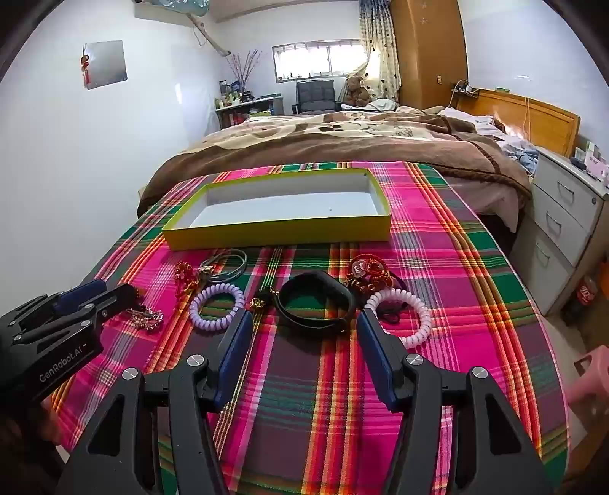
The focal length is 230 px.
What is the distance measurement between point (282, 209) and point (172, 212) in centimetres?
22.5

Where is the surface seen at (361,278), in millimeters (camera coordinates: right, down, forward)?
(50, 20, 196)

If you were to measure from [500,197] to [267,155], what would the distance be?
0.898 metres

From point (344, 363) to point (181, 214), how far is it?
0.296m

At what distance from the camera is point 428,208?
292 mm

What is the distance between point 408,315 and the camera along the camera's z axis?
0.563 ft

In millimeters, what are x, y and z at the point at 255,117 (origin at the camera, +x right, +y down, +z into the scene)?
(-400, -1173, 1717)

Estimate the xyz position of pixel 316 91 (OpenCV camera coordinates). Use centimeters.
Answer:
(17.0, -196.7, 230.3)

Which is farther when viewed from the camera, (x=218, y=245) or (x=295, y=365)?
(x=218, y=245)

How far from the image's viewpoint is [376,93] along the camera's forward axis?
223.7cm

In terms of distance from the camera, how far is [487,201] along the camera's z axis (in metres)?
0.651

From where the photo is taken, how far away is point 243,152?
815mm

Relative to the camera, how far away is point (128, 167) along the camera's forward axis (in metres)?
1.242

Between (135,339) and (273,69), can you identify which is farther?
(273,69)

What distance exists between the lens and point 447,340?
14.6cm

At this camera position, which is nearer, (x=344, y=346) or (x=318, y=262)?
(x=344, y=346)

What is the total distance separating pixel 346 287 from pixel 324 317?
0.030 metres

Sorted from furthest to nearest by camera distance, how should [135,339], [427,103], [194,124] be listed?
[194,124] > [427,103] > [135,339]

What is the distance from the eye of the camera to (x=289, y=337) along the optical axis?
0.563ft

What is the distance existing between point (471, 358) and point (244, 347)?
0.160 m

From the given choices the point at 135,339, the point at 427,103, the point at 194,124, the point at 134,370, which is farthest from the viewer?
the point at 194,124

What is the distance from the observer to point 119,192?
1.199 meters

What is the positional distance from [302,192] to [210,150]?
723 millimetres
